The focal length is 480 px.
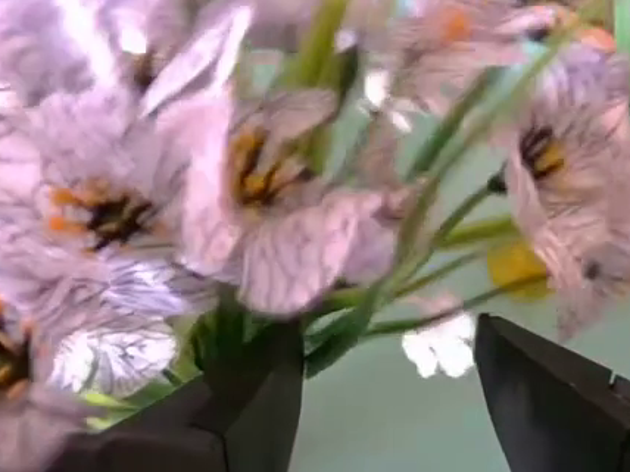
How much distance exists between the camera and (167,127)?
0.091 meters

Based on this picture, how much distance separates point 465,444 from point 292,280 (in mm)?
304

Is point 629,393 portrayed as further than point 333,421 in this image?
No

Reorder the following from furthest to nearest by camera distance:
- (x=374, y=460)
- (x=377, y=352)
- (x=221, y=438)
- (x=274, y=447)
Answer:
(x=377, y=352) > (x=374, y=460) > (x=274, y=447) > (x=221, y=438)

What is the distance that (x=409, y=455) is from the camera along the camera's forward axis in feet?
1.063

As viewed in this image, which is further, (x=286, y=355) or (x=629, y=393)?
(x=286, y=355)

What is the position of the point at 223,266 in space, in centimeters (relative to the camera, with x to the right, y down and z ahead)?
(-1.7, 0.6, 8.9)

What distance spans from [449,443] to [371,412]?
0.060 metres

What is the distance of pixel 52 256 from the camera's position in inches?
3.63

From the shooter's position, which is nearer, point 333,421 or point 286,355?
point 286,355

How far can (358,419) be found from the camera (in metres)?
0.334

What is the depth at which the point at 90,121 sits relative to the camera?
91 millimetres

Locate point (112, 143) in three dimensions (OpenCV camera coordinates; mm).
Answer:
(-37, -17, 92)

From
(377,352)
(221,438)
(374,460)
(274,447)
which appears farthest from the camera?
(377,352)

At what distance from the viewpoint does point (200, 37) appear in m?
0.092

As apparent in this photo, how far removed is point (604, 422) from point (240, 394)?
0.161 ft

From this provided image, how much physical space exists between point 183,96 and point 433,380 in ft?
1.047

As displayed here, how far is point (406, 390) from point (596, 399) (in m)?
0.303

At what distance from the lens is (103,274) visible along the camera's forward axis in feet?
0.305

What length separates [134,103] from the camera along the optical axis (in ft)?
0.301

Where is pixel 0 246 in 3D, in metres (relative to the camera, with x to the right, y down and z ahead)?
(-0.057, 0.002, 0.091)

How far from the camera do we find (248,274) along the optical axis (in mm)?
89

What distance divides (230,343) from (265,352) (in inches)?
0.68
